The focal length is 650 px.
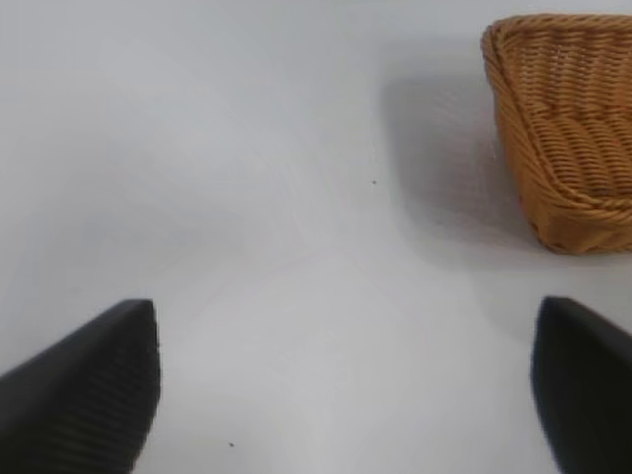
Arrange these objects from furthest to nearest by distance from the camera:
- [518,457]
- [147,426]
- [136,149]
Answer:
[136,149]
[518,457]
[147,426]

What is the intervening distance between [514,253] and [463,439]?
14.2 cm

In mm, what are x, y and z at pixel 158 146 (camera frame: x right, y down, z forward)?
(-121, -70, 506)

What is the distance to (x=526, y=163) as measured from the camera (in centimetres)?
40.1

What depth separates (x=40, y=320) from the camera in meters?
0.411

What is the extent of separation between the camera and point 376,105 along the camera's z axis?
54.1cm

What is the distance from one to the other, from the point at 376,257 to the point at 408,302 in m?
0.041

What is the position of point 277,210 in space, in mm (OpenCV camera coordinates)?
(-27, -20, 470)

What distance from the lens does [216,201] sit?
1.554 ft

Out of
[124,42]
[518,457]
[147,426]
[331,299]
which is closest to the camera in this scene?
[147,426]

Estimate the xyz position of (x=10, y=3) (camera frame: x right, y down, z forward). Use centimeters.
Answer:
(-28.2, -21.7, 61.4)

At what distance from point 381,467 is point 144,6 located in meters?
0.472

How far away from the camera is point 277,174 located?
490 millimetres

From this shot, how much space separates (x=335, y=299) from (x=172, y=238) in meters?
0.121

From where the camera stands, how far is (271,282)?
0.430 m

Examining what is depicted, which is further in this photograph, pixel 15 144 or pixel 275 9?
pixel 275 9

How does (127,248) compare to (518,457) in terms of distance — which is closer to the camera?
(518,457)

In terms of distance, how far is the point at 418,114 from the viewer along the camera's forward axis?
0.534m

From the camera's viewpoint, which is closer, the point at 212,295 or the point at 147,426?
the point at 147,426

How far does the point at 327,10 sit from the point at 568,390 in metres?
0.571

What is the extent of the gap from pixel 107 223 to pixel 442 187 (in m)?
0.242

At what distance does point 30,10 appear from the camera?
60.7cm

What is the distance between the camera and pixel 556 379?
11.2 cm
